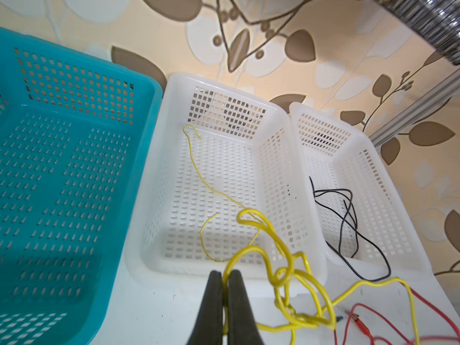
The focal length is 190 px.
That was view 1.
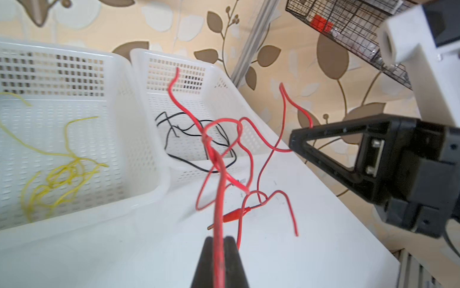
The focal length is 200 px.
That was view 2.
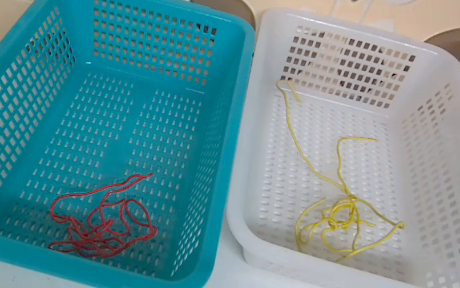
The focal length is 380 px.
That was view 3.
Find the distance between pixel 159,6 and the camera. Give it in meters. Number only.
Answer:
0.487
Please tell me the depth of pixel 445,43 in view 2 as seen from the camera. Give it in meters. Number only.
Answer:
0.135
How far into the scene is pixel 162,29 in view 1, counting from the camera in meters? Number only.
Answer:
0.307
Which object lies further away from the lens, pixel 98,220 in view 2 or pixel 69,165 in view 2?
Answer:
pixel 69,165 in view 2
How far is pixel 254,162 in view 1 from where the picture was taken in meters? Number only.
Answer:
0.458
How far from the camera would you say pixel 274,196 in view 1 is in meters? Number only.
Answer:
0.381
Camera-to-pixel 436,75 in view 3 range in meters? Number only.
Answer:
0.536
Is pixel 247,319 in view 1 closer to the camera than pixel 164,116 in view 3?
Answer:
Yes
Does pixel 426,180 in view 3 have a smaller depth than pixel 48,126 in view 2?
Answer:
No
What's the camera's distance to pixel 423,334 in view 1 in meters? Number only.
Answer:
0.405
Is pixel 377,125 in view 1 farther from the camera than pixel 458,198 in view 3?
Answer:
Yes
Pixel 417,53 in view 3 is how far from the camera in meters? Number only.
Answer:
0.538
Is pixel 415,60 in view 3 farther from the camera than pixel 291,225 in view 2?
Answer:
Yes
